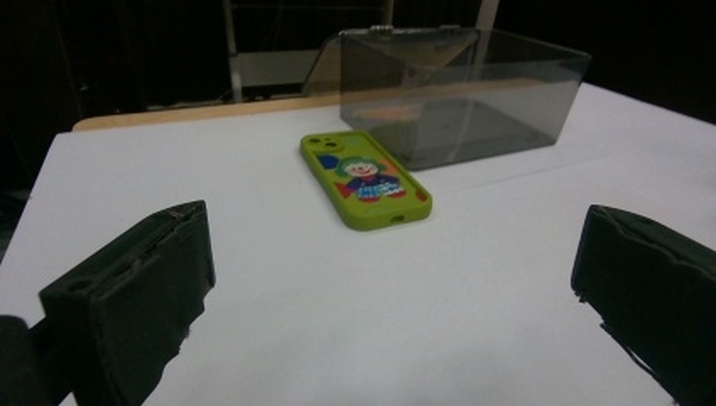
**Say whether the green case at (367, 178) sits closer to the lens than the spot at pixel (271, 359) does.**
No

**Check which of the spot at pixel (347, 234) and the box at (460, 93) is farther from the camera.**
The box at (460, 93) is deeper.

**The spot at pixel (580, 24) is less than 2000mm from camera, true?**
Yes

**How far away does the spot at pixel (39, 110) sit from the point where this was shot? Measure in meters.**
It's roughly 1.125m from the lens.

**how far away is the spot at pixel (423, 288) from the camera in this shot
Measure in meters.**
Somewhere near 0.231m.

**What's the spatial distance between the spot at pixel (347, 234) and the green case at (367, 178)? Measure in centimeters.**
6.7cm or so.

